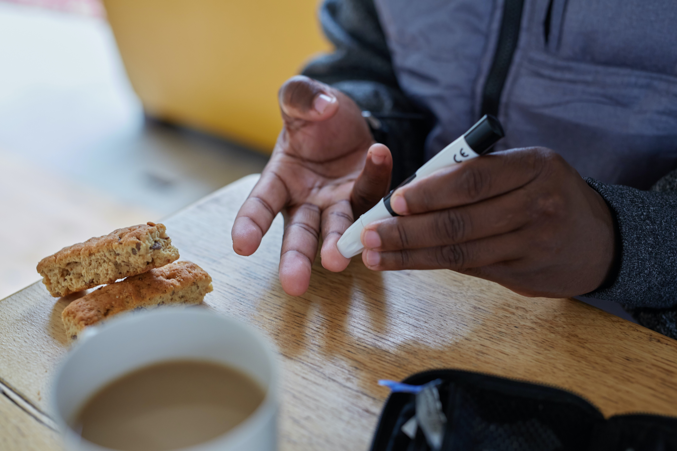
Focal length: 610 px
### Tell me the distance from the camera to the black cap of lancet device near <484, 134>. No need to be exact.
28 cm

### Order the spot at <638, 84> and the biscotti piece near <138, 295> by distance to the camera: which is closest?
the biscotti piece near <138, 295>

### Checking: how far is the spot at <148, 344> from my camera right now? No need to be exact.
25 cm

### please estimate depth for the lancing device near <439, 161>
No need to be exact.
31 cm

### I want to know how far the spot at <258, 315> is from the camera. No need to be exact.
33 cm

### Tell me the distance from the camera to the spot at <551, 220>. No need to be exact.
31 cm

